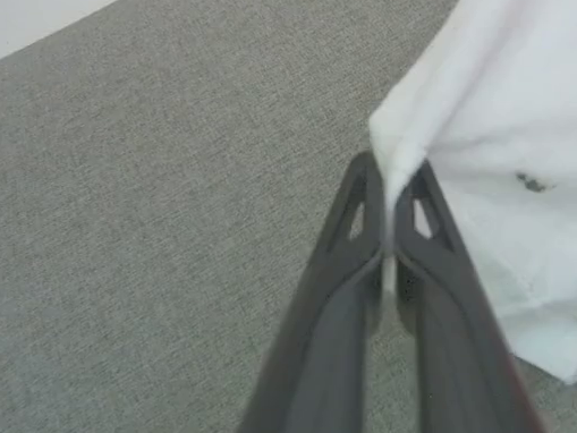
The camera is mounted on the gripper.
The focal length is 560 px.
Depth estimate for the spot at pixel (510, 73), please.
A) 3.3 cm
B) 6.6 cm
C) 13.3 cm
D) 26.8 cm
Answer: C) 13.3 cm
Say how far the spot at pixel (100, 50) is from the spot at pixel (164, 104).
A) 2.1 cm
B) 3.4 cm
C) 5.3 cm
D) 1.4 cm
Answer: C) 5.3 cm
Depth estimate for the spot at pixel (58, 99), please.
A) 50.7 cm
B) 25.3 cm
C) 101.6 cm
Answer: B) 25.3 cm
Distance from camera: which is greater, the spot at pixel (554, 218) or the spot at pixel (315, 145)?
A) the spot at pixel (315, 145)
B) the spot at pixel (554, 218)
Answer: A) the spot at pixel (315, 145)
Checking: how far is the spot at pixel (510, 73) from the spot at pixel (58, 99)?
A) 19.8 cm
B) 31.2 cm
Answer: A) 19.8 cm
